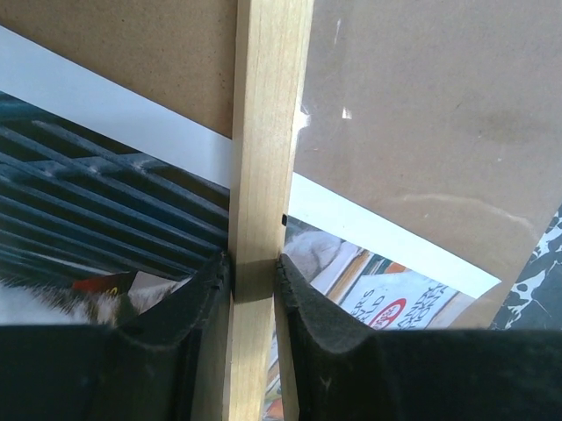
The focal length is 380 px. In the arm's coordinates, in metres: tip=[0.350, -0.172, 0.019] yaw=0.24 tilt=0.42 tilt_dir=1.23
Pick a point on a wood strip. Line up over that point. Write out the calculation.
Wood strip: pixel (273, 21)
Where the gripper would land: (251, 259)
Gap right in the picture ≈ 0.007 m
Gap up in the picture ≈ 0.084 m
Picture right, in the arm's axes = (cos(yaw), sin(yaw)) = (cos(0.24), sin(0.24)) = (0.971, 0.238)
Picture up, in the arm's axes = (-sin(yaw), cos(yaw)) = (-0.238, 0.971)
Move = gap right · picture right + gap up · picture up = 0.007 · (0.971, 0.238) + 0.084 · (-0.238, 0.971) = (-0.013, 0.083) m
Goal = tip + move = (0.350, -0.172) + (-0.013, 0.083) = (0.337, -0.089) m
Length of the move = √((-0.013)² + 0.083²) = 0.084 m
Lined up before moving (within 0.02 m)? 0.084 ≥ 0.02, so no
